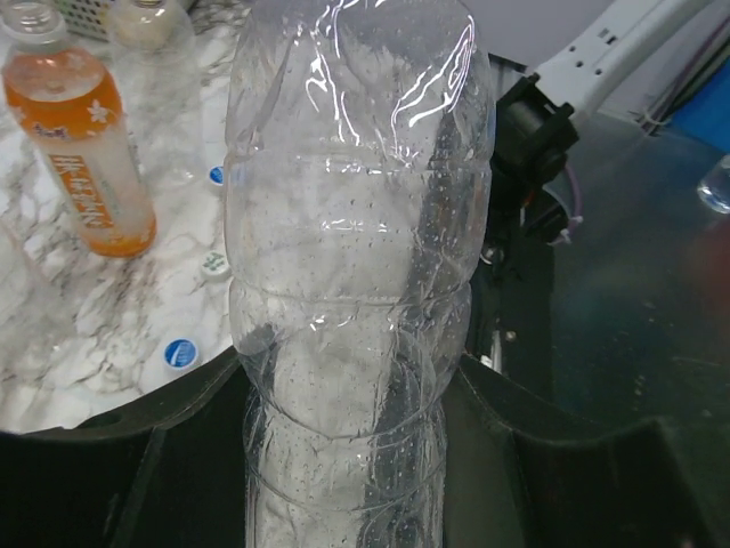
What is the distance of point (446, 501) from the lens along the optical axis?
0.364ft

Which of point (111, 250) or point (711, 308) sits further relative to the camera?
point (711, 308)

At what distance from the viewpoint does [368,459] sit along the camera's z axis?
0.344 feet

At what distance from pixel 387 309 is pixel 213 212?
404 millimetres

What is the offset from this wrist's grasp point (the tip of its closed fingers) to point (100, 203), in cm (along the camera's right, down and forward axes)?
(-20.0, -7.7, 19.3)

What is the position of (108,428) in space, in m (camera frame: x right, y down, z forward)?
(-0.039, 0.023, 0.067)

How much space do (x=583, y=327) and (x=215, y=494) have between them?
18.67 inches

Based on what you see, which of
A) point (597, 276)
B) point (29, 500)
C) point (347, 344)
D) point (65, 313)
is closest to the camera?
point (29, 500)

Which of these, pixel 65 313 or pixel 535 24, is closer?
pixel 65 313

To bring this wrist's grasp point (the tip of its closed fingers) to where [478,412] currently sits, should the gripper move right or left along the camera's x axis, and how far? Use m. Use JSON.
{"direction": "right", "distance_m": 0.026}

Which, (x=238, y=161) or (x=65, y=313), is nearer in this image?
(x=238, y=161)

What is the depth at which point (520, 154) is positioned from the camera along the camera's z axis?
43.5 cm

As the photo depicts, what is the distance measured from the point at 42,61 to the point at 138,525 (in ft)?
0.98

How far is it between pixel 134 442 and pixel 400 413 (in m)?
0.06

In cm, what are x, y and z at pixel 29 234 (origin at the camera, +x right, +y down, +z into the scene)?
(-31.1, -4.1, 40.6)

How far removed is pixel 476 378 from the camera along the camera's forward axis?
0.10 m

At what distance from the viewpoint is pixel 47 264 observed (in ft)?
1.30

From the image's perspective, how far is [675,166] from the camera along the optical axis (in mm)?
675

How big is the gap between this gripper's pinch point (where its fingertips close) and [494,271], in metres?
0.38

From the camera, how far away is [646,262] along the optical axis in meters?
0.56

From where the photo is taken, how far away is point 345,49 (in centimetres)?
9.0

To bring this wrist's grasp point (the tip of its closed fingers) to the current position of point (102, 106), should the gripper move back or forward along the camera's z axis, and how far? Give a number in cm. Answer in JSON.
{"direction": "forward", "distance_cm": 13.5}

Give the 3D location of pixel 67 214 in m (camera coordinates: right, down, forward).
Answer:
(-0.288, -0.063, 0.424)

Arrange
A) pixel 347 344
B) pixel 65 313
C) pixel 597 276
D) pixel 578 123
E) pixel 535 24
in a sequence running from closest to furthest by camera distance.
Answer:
pixel 347 344 → pixel 65 313 → pixel 578 123 → pixel 597 276 → pixel 535 24

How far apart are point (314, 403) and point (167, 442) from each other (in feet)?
0.12

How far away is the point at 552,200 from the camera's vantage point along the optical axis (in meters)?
0.57

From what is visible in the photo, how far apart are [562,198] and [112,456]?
2.016 ft
